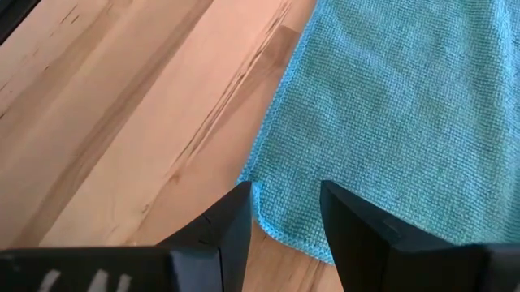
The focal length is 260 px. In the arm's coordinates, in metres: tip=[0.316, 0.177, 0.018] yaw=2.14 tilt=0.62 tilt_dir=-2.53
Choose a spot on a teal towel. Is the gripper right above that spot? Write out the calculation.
Teal towel: pixel (392, 120)
Where the gripper would land: (282, 196)
Offset right in the image ≈ 0.063 m
Offset up in the image ≈ 0.043 m
Image right, in the arm's axes = (cos(yaw), sin(yaw)) = (cos(2.14), sin(2.14)) = (-0.539, 0.842)
Image up, in the arm's axes = (-sin(yaw), cos(yaw)) = (-0.842, -0.539)
Move = offset right * image right + offset up * image up = 0.063 * (-0.539, 0.842) + 0.043 * (-0.842, -0.539) = (-0.070, 0.030) m
New position = tip + move = (0.316, 0.177) + (-0.070, 0.030) = (0.246, 0.207) m
Distance to move = sqrt((-0.070)^2 + 0.030^2) = 0.076 m
Lined up (within 0.02 m)? 0.076 >= 0.02, so no
